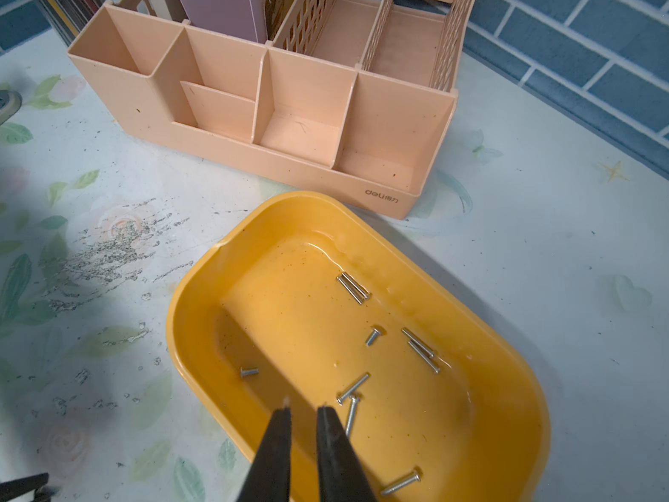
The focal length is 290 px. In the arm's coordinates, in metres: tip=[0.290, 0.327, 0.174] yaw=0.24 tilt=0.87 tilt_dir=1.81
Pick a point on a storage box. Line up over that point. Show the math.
Storage box: at (502, 380)
Going straight down, the gripper lands at: (296, 400)
Offset right in the image ≈ 0.151 m
Offset up in the image ≈ 0.016 m
Image right, in the arm's axes = (cos(yaw), sin(yaw)) = (cos(0.24), sin(0.24)) = (0.971, 0.238)
Image up, in the arm's axes = (-sin(yaw), cos(yaw)) = (-0.238, 0.971)
Move = offset right × image right + offset up × image up = 0.151 × (0.971, 0.238) + 0.016 × (-0.238, 0.971) = (0.143, 0.051) m
Goal = tip + move = (0.290, 0.327) + (0.143, 0.051) = (0.433, 0.378) m
Distance to move = √(0.143² + 0.051²) = 0.152 m
Lined up already (within 0.02 m)? 0.152 ≥ 0.02, so no
